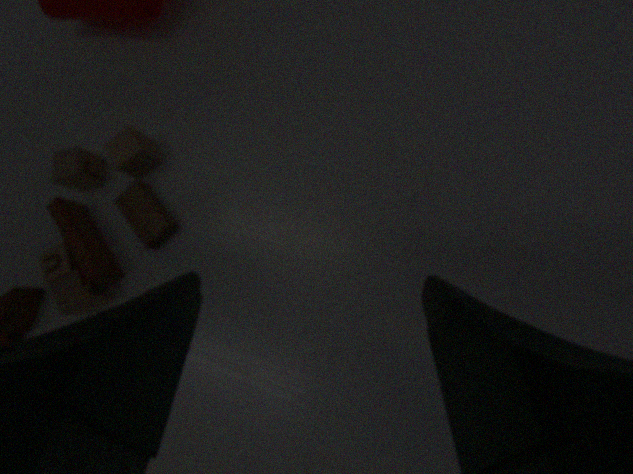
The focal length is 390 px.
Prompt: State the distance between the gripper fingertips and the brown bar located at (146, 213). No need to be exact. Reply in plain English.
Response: Roughly 24 cm.

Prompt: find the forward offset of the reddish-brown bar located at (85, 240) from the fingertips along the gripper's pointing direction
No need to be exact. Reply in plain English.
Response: About 13 cm along the axis.

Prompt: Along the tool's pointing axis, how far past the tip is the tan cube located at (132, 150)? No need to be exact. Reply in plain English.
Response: About 18 cm, forward only.

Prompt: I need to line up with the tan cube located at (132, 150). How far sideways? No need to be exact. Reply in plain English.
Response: 16 cm left, more or less.

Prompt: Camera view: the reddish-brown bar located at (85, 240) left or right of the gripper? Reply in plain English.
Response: From what I can see, left.

